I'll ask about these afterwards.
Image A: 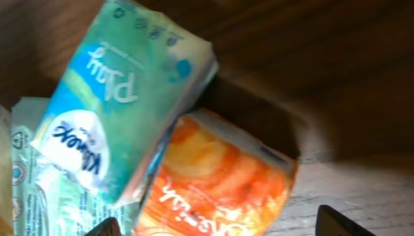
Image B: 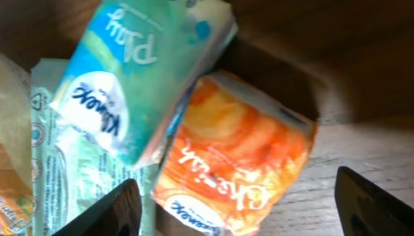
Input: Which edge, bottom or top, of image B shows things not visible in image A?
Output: Bottom
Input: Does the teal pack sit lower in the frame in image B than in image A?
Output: No
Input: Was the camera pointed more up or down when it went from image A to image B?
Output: Down
